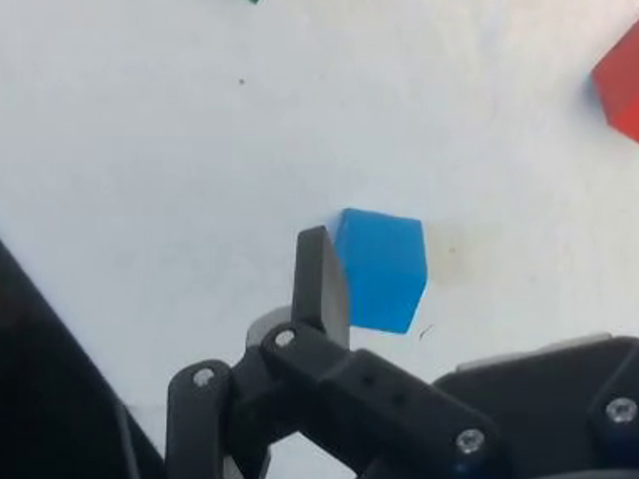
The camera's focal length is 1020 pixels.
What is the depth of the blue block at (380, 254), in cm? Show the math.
True size ≈ 6.9 cm
Edges: (380, 214), (380, 330)
Size in pixels = 330 - 214 = 116 px
Depth = focal length × true size / size in pixels = 1020 × 6.9 / 116 = 60.7 cm
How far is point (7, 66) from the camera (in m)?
0.535
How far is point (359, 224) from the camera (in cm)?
59.8
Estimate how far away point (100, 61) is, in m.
0.533
